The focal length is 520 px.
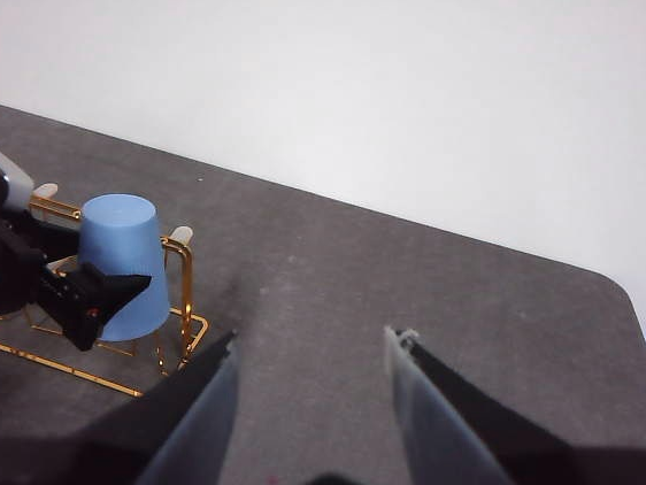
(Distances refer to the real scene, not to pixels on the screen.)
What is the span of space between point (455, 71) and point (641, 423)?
53.3 cm

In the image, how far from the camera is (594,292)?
859mm

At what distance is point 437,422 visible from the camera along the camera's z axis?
97 mm

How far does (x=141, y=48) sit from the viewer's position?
83.7 centimetres

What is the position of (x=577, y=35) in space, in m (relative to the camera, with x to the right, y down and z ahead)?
(0.342, -0.279, 0.700)

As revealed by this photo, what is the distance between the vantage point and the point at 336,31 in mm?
760

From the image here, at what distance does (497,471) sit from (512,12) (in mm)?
748

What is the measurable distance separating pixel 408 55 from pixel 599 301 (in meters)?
0.50

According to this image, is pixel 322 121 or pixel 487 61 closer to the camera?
pixel 487 61

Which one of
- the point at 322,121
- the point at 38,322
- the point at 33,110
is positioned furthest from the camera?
the point at 33,110

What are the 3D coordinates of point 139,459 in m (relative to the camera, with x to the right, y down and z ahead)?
(-0.025, 0.030, 0.071)

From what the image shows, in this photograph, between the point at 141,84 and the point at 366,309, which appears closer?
the point at 366,309

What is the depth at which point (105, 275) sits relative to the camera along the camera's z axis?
0.39 metres

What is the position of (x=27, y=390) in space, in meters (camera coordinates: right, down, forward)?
(-0.304, 0.152, 0.535)

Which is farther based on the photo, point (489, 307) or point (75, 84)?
point (75, 84)

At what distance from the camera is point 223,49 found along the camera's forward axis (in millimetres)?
811

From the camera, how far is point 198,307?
66.7cm

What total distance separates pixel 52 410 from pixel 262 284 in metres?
0.29

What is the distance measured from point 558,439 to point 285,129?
822 mm

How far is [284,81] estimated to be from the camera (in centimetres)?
82.1

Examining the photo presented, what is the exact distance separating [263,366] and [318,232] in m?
0.28

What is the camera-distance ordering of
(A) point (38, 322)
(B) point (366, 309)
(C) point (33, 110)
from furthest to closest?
(C) point (33, 110), (B) point (366, 309), (A) point (38, 322)

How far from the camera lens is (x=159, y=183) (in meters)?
0.86
